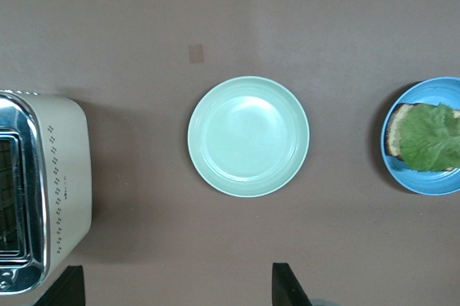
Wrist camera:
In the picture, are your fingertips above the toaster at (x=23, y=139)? No.
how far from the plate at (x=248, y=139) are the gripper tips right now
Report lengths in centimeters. 39
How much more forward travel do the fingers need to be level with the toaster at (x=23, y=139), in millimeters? 200
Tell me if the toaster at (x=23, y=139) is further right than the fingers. No.
